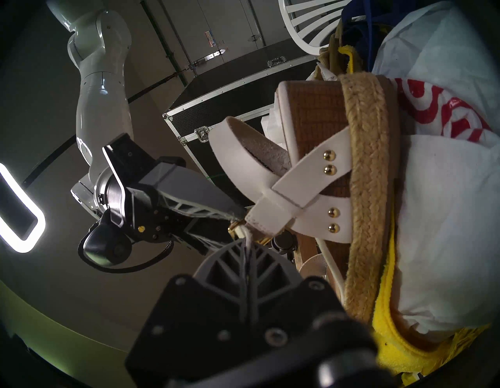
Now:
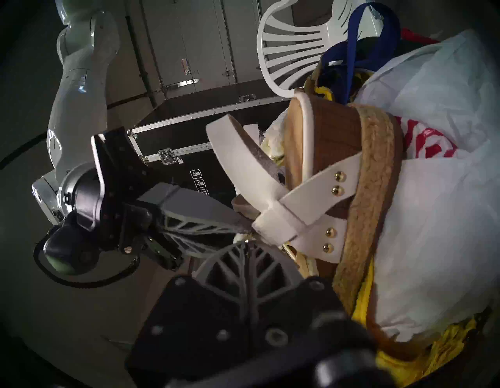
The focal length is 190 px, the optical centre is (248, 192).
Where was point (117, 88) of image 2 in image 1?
[147, 73]
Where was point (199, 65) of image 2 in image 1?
[224, 34]
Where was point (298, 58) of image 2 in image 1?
[328, 11]
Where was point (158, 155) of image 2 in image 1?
[195, 134]
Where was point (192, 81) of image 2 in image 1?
[219, 52]
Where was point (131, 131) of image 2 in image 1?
[166, 115]
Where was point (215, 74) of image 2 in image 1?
[242, 41]
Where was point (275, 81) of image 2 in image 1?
[304, 38]
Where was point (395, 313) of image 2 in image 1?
[414, 304]
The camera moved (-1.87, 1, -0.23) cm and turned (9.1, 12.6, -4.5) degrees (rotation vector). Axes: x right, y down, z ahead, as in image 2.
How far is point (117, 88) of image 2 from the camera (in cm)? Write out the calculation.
Match in image 1: (147, 73)
Lens distortion: too large to triangulate
Depth ≈ 229.1 cm
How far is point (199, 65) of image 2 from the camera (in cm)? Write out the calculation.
Match in image 1: (224, 34)
Lens distortion: too large to triangulate
Depth ≈ 254.9 cm
